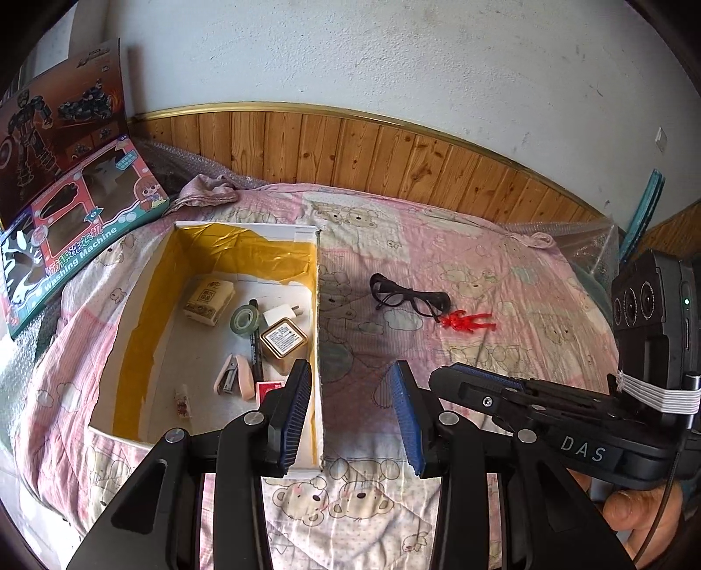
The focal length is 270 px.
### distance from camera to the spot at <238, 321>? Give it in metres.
0.371 metres, roughly.

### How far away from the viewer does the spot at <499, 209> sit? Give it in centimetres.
It's roughly 70.3 centimetres from the lens.

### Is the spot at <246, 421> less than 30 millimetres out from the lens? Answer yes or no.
No.

